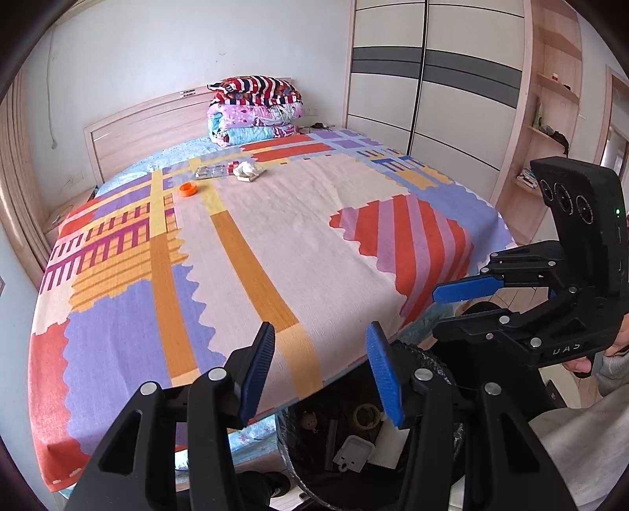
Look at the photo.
The surface at <330, 321> appears at a camera distance of 19.8 cm.
When the surface at <320, 383> and the surface at <394, 385> are compared by distance to the camera, the closer is the surface at <394, 385>.
The z-distance from the camera to the surface at <397, 229> is 29.6 cm.
The surface at <330, 321> lies at a distance from the surface at <157, 290> of about 17.4 cm.
